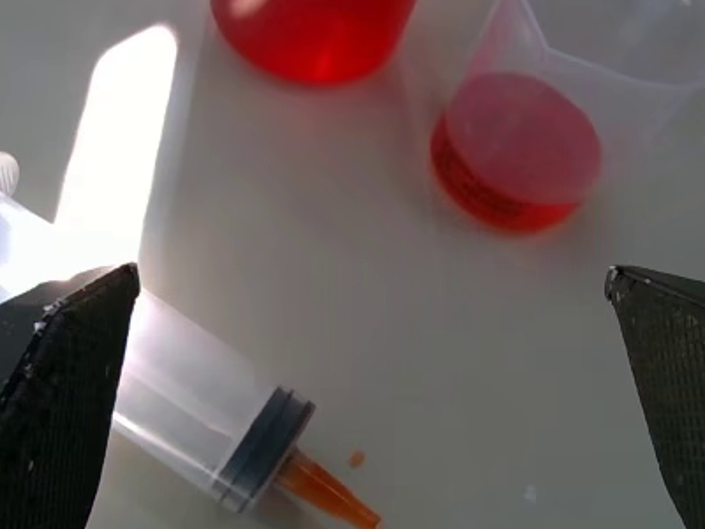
| the spot at pixel (x=668, y=364) z distance from camera | 0.090 meters |
| the spot at pixel (x=668, y=364) to the spot at pixel (x=228, y=491) straight line | 0.128 meters |
| farther from lens, the spot at pixel (x=177, y=94) or the spot at pixel (x=96, y=350) | the spot at pixel (x=177, y=94) |
| the spot at pixel (x=177, y=94) ↔ the spot at pixel (x=96, y=350) distance | 0.218 meters |
| nearer of the spot at pixel (x=81, y=316) and the spot at pixel (x=482, y=131) | the spot at pixel (x=81, y=316) |
